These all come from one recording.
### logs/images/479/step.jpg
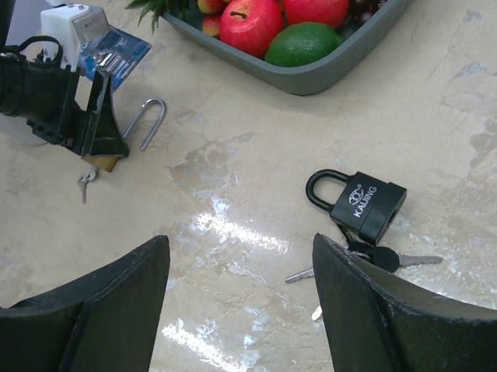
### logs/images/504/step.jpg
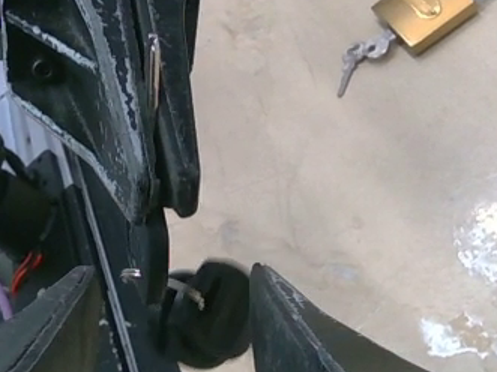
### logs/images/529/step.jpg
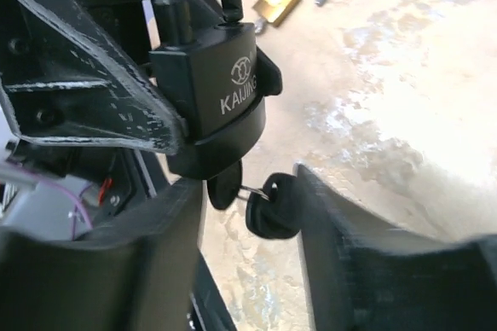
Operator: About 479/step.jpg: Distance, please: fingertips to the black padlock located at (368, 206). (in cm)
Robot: About 18.0 centimeters from the black padlock located at (368, 206).
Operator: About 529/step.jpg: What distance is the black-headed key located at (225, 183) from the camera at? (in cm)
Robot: About 14.8 centimeters.
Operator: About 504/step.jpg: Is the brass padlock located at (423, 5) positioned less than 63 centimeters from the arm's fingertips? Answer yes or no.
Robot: yes
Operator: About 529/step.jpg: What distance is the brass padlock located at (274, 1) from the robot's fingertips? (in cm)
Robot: Something like 31.5 centimeters.
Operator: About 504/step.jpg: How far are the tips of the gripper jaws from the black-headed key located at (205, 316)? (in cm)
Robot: Distance is 2.1 centimeters.
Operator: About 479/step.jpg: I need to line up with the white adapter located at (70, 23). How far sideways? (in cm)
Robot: Should be 17.8 centimeters to the left.
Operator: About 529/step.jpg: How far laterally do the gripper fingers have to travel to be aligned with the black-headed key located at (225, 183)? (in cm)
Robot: For the black-headed key located at (225, 183): 1.0 centimeters to the left.
